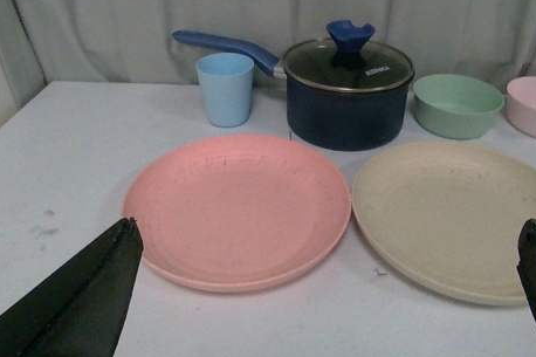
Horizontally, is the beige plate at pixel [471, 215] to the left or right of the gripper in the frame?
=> Right.
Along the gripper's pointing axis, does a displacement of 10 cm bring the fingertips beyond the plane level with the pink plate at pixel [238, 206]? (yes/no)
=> No.
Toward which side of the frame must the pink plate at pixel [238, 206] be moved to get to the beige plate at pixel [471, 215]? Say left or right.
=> Right.
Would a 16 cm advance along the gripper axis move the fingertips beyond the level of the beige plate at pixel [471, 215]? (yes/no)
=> No.
